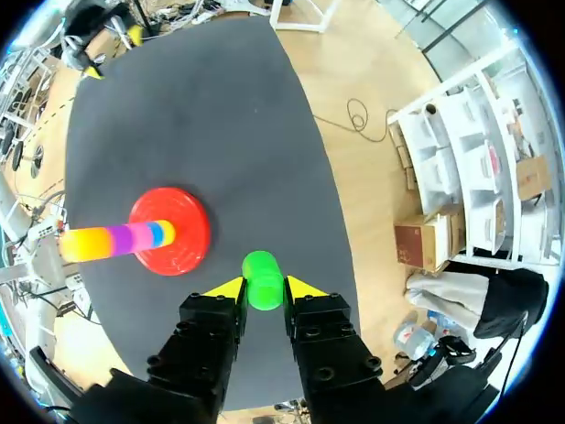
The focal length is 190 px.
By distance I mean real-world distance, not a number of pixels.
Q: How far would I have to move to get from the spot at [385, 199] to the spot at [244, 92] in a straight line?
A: 50.9 inches.
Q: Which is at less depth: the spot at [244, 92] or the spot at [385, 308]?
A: The spot at [244, 92].
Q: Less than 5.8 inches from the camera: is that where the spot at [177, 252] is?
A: No.
